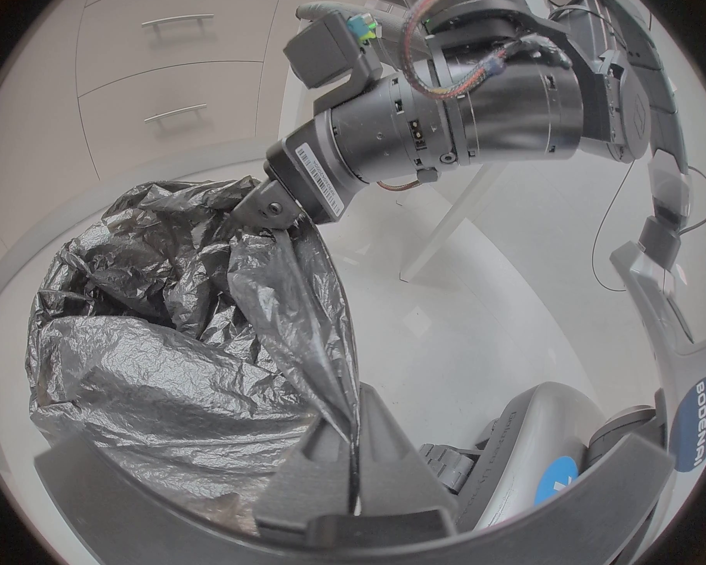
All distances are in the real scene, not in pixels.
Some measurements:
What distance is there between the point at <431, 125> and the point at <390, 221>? 23.9 in
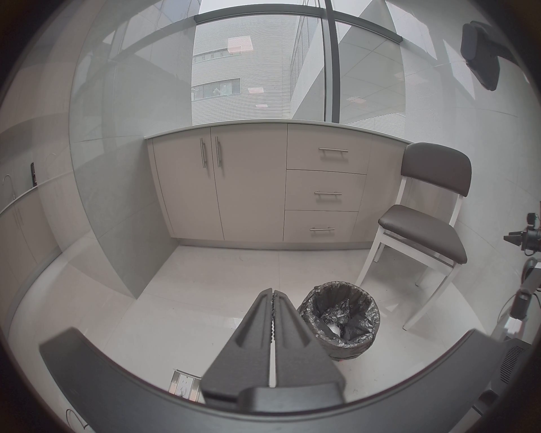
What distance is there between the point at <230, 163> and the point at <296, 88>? 32.8 in
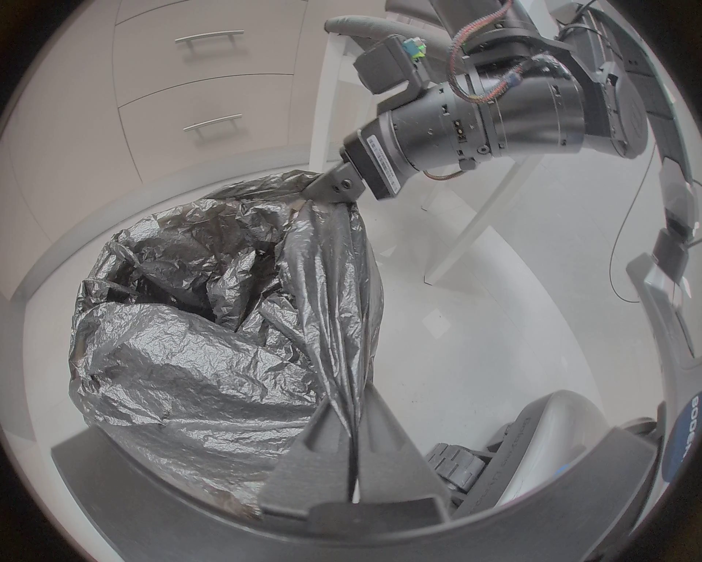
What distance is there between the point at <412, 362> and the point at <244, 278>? 13.9 in
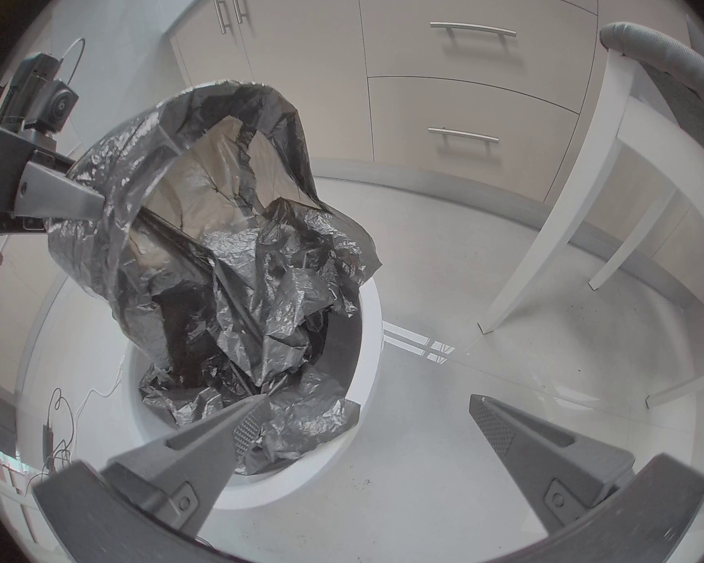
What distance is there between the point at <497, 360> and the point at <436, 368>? 4.5 in
